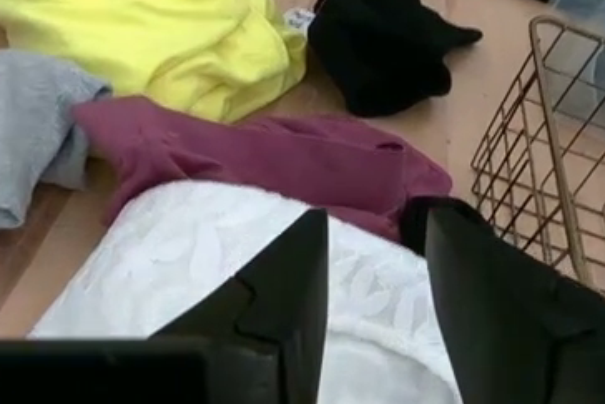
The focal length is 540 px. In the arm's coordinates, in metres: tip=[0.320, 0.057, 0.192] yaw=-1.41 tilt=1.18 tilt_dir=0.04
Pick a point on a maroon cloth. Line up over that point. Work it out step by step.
Maroon cloth: at (271, 152)
Spot straight below the gripper: below the picture
Error right in the picture ≈ -0.005 m
Error up in the picture ≈ 0.148 m
Picture right, in the arm's axes = (cos(yaw), sin(yaw)) = (cos(-1.41), sin(-1.41)) = (0.160, -0.987)
Picture up, in the arm's axes = (-sin(yaw), cos(yaw)) = (0.987, 0.160)
Move = error right × picture right + error up × picture up = -0.005 × (0.160, -0.987) + 0.148 × (0.987, 0.160) = (0.145, 0.029) m
Goal = tip + move = (0.320, 0.057) + (0.145, 0.029) = (0.465, 0.086) m
Distance to move = √(0.145² + 0.029²) = 0.148 m
Lined up before the move (within 0.02 m)? 0.148 ≥ 0.02, so no
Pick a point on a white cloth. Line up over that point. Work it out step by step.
White cloth: at (369, 310)
Spot straight below the gripper: below the picture
Error right in the picture ≈ 0.045 m
Error up in the picture ≈ 0.053 m
Picture right, in the arm's axes = (cos(yaw), sin(yaw)) = (cos(-1.41), sin(-1.41)) = (0.160, -0.987)
Picture up, in the arm's axes = (-sin(yaw), cos(yaw)) = (0.987, 0.160)
Move = error right × picture right + error up × picture up = 0.045 × (0.160, -0.987) + 0.053 × (0.987, 0.160) = (0.060, -0.036) m
Goal = tip + move = (0.320, 0.057) + (0.060, -0.036) = (0.380, 0.021) m
Distance to move = √(0.060² + (-0.036)²) = 0.070 m
Lined up before the move (within 0.02 m)? 0.070 ≥ 0.02, so no
